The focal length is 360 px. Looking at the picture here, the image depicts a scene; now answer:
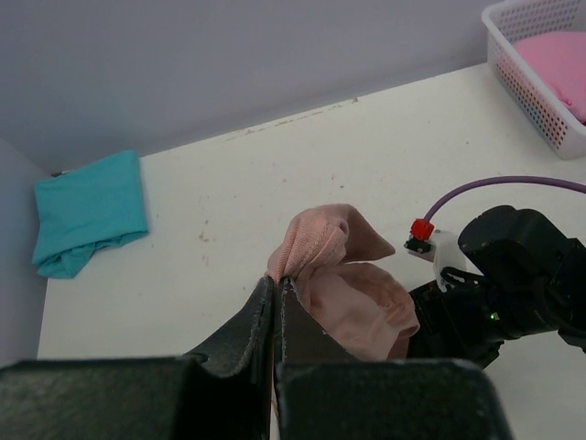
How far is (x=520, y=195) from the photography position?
592mm

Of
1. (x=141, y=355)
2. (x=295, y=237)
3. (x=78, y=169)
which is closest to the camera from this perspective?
(x=295, y=237)

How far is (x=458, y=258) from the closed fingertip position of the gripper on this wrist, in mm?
309

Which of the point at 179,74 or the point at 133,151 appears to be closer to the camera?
the point at 179,74

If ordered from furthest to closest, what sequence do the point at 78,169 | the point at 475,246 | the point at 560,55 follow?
1. the point at 78,169
2. the point at 560,55
3. the point at 475,246

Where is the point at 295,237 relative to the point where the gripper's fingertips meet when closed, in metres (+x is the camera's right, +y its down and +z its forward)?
(0.007, -0.018, 0.002)

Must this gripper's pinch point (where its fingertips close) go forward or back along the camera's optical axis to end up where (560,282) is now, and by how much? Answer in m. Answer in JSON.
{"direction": "forward", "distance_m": 0.123}

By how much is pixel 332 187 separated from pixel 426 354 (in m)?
0.356

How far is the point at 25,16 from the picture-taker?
52.1 centimetres

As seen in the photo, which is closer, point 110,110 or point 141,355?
point 141,355

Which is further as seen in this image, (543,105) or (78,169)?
(78,169)

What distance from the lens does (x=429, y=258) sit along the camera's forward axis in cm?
40.1

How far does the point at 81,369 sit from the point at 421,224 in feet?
1.339

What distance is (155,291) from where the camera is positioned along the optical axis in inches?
23.81

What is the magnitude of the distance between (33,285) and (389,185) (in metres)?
0.669

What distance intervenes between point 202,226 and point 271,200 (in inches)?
5.31

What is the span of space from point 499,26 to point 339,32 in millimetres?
322

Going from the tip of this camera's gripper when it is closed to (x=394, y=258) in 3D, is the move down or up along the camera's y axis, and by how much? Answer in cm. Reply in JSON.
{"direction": "down", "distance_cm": 3.3}

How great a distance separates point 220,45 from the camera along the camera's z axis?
61.9 centimetres

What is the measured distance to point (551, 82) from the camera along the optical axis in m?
0.605

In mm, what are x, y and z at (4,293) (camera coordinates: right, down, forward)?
(-494, 119, 592)

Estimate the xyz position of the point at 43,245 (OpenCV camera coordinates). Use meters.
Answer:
(-0.472, 0.041, 0.652)

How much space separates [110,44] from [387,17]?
1.581 feet

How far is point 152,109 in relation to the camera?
0.699 metres

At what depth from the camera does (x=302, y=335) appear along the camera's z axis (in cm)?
8.7

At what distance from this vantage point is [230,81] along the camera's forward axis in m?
0.684

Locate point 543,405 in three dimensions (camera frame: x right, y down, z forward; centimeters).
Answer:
(31.2, 23.3, 45.1)
